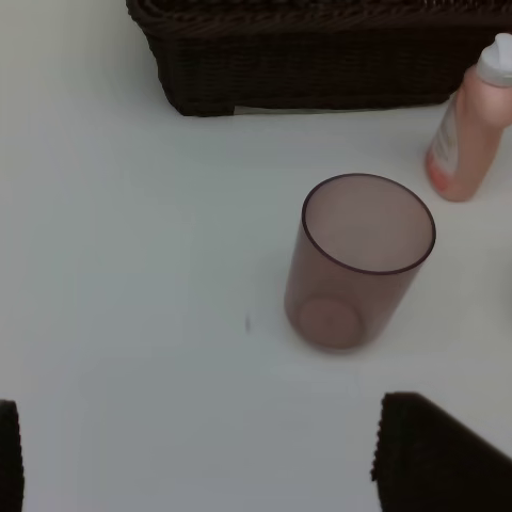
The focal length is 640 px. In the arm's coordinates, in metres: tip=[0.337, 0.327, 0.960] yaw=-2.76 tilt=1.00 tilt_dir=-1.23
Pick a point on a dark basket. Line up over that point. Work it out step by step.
Dark basket: at (314, 59)
Spot straight below the gripper: below the image
Gap right in the image: about 0.110 m
Gap up in the image: about 0.346 m
Image right, in the arm's axes = (cos(yaw), sin(yaw)) = (cos(-2.76), sin(-2.76)) = (-0.928, -0.372)
Image up, in the arm's axes = (-sin(yaw), cos(yaw)) = (0.372, -0.928)
Move = gap right * image right + gap up * image up = 0.110 * (-0.928, -0.372) + 0.346 * (0.372, -0.928) = (0.027, -0.362) m
New position = tip + move = (0.337, 0.327) + (0.027, -0.362) = (0.364, -0.035) m
Distance to move = sqrt(0.027^2 + (-0.362)^2) = 0.363 m
Lined up before moving (within 0.02 m)? 0.363 >= 0.02, so no
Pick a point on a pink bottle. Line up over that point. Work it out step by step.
Pink bottle: at (472, 133)
Spot straight below the gripper: below the image
Gap right in the image: about 0.203 m
Gap up in the image: about 0.266 m
Image right, in the arm's axes = (cos(yaw), sin(yaw)) = (cos(-2.76), sin(-2.76)) = (-0.928, -0.372)
Image up, in the arm's axes = (-sin(yaw), cos(yaw)) = (0.372, -0.928)
Move = gap right * image right + gap up * image up = 0.203 * (-0.928, -0.372) + 0.266 * (0.372, -0.928) = (-0.089, -0.322) m
New position = tip + move = (0.337, 0.327) + (-0.089, -0.322) = (0.248, 0.005) m
Distance to move = sqrt((-0.089)^2 + (-0.322)^2) = 0.334 m
Lined up before moving (within 0.02 m)? 0.334 >= 0.02, so no
